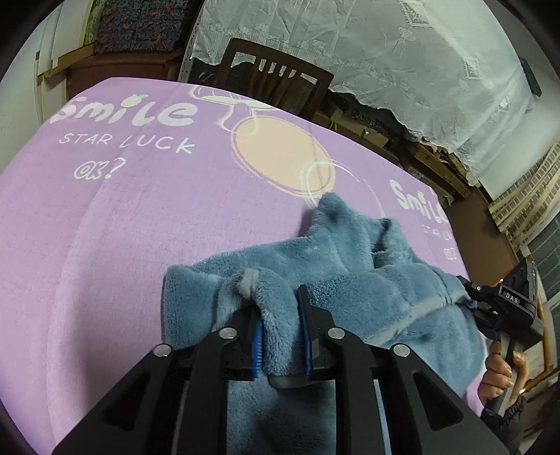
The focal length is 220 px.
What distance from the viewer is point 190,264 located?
0.147m

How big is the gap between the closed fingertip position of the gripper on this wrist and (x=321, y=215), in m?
0.088

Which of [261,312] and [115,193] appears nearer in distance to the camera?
[261,312]

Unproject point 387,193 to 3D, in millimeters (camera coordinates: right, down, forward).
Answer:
(197, -82, 356)

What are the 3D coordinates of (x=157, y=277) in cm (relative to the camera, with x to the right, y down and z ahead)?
(-8.6, 2.8, 13.1)

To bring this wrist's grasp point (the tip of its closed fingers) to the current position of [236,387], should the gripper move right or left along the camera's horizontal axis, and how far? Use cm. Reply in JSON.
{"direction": "left", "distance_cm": 2.0}

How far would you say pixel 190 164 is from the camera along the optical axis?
0.193m

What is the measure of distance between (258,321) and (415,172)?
130.3 cm

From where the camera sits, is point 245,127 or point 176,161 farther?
point 245,127

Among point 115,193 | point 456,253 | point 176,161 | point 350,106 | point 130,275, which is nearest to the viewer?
point 130,275

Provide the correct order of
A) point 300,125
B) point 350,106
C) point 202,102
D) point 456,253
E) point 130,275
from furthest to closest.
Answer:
point 350,106 > point 456,253 > point 300,125 > point 202,102 > point 130,275

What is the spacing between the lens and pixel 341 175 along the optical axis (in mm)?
306

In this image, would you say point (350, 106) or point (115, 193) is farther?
point (350, 106)

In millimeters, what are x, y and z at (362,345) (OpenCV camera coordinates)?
(30, 40, 68)

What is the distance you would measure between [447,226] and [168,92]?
2.181 feet

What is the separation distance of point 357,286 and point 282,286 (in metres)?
0.052

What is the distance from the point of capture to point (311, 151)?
302 millimetres

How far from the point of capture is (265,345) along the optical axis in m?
0.084

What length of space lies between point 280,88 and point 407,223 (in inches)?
24.31

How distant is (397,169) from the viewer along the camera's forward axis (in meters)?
0.442

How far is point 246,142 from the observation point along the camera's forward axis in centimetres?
24.7

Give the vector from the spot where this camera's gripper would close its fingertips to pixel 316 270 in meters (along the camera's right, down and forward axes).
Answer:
(0.026, -0.011, 0.022)

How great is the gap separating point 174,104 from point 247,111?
11.1cm

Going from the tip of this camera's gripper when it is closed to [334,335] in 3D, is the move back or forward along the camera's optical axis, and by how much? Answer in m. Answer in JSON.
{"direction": "back", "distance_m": 0.055}

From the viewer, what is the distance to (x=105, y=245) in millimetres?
121

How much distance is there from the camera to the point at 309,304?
0.100m

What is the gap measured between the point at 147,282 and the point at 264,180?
6.10 inches
